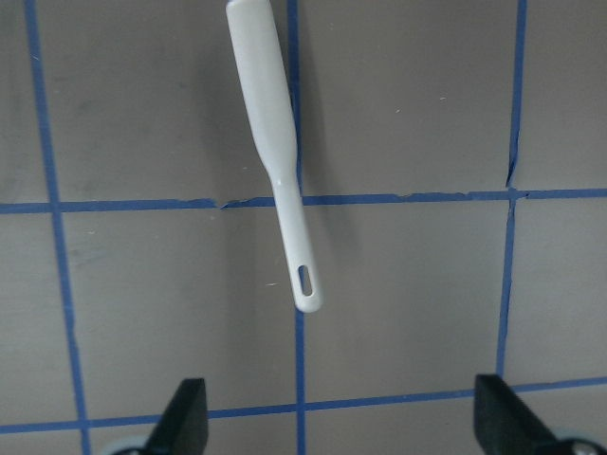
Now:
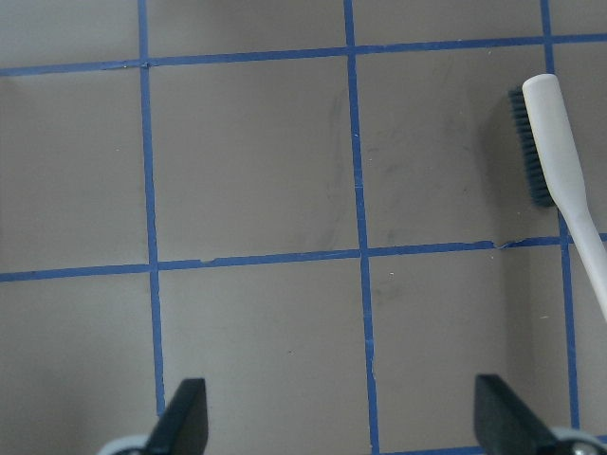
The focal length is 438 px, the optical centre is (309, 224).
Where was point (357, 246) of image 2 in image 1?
[46, 199]
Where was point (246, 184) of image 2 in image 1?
out of view
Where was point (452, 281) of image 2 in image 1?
[165, 242]
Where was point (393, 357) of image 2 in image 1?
[97, 324]
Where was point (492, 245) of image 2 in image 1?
[212, 204]
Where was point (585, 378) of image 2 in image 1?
[313, 347]
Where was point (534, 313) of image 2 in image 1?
[260, 279]
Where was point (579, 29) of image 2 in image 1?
out of view
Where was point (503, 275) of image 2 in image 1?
[225, 238]
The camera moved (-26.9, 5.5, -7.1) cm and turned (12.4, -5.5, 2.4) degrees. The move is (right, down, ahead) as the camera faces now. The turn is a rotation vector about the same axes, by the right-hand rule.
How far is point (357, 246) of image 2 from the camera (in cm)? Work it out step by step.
In image 1: (46, 199)
Lens distortion: small
Corrected for the turn = (46, 199) rotated by (-12.4, 5.5, -2.4) degrees = (98, 303)
Parallax in x = 98 - 357 = -259 px
Pixels from centre = 98 - 309 = -211 px
Depth = (focal length · move right - pixels from centre · move ahead) / parallax = (438 · (-26.9) - (-211) · (-7.1)) / (-259) = (-11782.2 - 1498.1) / (-259) = -13280.3 / (-259) = 51.3 cm
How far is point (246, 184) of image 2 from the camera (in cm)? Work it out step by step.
In image 1: out of view, so can't triangulate
Depth ≈ 51.3 cm
